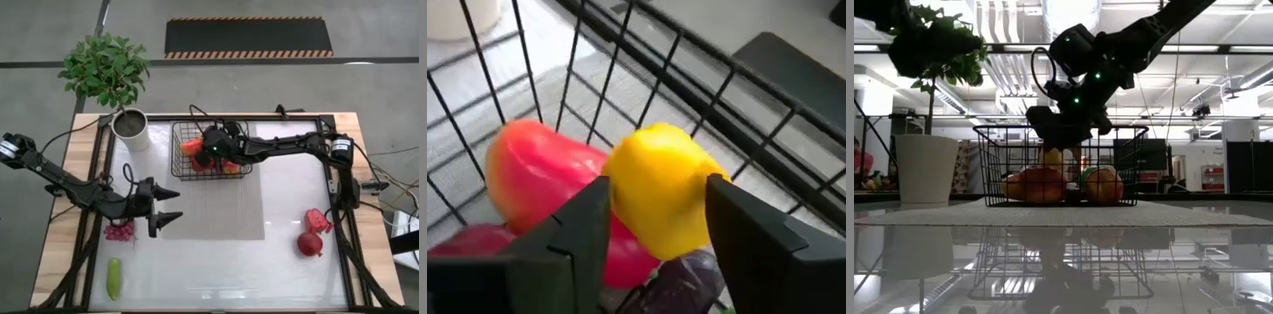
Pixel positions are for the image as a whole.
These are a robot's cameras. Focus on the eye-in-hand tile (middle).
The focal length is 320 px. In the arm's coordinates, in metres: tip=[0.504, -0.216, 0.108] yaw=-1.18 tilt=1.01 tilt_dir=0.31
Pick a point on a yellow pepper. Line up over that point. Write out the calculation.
Yellow pepper: at (657, 199)
Going straight down, the gripper lands at: (666, 193)
Gap right in the image: about -0.003 m
Gap up in the image: about -0.002 m
Image right, in the arm's axes = (cos(yaw), sin(yaw)) = (cos(-1.18), sin(-1.18)) = (0.381, -0.925)
Image up, in the arm's axes = (-sin(yaw), cos(yaw)) = (0.925, 0.381)
Move = gap right * image right + gap up * image up = -0.003 * (0.381, -0.925) + (-0.002) * (0.925, 0.381) = (-0.003, 0.002) m
New position = tip + move = (0.504, -0.216) + (-0.003, 0.002) = (0.501, -0.214) m
Length of the move = sqrt((-0.003)^2 + 0.002^2) = 0.004 m
Lined up already (within 0.02 m)? 0.004 < 0.02, so yes
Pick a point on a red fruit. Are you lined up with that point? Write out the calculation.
Red fruit: at (537, 179)
Going straight down, the gripper lands at: (666, 193)
Gap right in the image: about -0.051 m
Gap up in the image: about 0.023 m
Image right, in the arm's axes = (cos(yaw), sin(yaw)) = (cos(-1.18), sin(-1.18)) = (0.381, -0.925)
Image up, in the arm's axes = (-sin(yaw), cos(yaw)) = (0.925, 0.381)
Move = gap right * image right + gap up * image up = -0.051 * (0.381, -0.925) + 0.023 * (0.925, 0.381) = (0.002, 0.056) m
New position = tip + move = (0.504, -0.216) + (0.002, 0.056) = (0.506, -0.160) m
Length of the move = sqrt(0.002^2 + 0.056^2) = 0.056 m
Lined up (within 0.02 m)? 0.056 >= 0.02, so no
